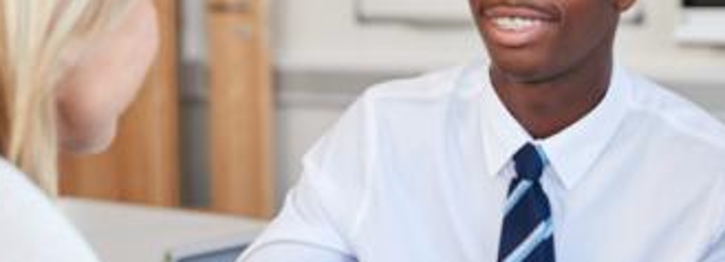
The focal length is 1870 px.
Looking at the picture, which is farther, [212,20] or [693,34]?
[212,20]

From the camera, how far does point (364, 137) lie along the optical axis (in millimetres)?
2138

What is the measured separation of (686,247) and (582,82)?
0.73 ft

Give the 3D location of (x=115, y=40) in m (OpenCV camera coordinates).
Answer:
(-0.16, -0.06, 1.25)

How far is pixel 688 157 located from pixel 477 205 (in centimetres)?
24

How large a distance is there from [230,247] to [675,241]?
1.01 metres

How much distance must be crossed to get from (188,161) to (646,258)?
170 inches

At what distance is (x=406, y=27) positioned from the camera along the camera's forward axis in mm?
5573

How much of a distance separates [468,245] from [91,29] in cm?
96

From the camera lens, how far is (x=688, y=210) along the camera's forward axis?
2011 mm

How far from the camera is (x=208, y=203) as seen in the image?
20.1 ft

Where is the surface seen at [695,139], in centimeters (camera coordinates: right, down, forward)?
(37, 1, 205)

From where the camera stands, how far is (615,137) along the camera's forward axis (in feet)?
6.80

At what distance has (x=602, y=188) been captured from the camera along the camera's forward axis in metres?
2.04

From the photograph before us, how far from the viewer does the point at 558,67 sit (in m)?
2.06

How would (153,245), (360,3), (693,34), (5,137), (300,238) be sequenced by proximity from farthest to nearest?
(360,3), (693,34), (153,245), (300,238), (5,137)

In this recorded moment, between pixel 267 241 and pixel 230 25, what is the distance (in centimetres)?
374

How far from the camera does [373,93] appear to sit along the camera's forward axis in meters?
2.16

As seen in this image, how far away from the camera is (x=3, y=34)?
114cm

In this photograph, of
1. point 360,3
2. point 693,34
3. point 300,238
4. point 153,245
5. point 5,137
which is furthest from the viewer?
point 360,3

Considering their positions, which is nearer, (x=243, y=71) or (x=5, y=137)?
(x=5, y=137)

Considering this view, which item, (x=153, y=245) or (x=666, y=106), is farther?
(x=153, y=245)

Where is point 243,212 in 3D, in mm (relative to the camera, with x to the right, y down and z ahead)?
(-367, 252, 5820)
